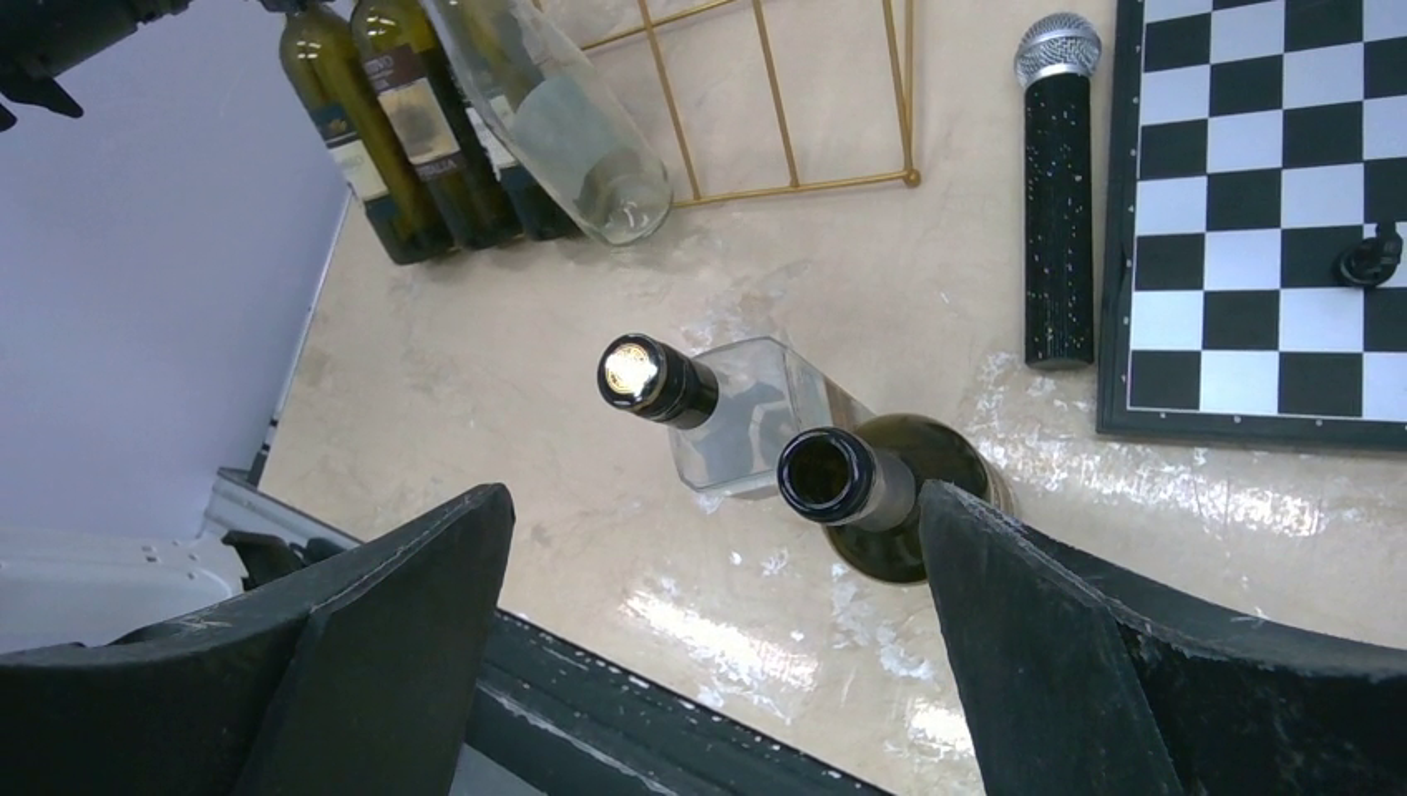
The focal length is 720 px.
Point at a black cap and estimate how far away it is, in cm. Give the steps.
Position in the image: (657, 385)
Edges: (642, 417), (673, 348)
Apparent span = sqrt((673 - 642)^2 + (417 - 348)^2) = 76 px
Real span: about 2.8 cm
Distance from the camera = focal length * real span / apparent span = 720 * 2.8 / 76 = 26.5 cm
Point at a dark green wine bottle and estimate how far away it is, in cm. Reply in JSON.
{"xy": [402, 53], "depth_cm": 55.6}
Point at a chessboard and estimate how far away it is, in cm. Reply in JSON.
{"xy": [1253, 352], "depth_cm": 39.5}
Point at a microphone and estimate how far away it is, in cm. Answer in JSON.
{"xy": [1057, 53], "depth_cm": 44.8}
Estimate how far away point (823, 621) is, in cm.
49.3
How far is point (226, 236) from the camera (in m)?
0.771
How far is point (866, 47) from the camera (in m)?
0.561
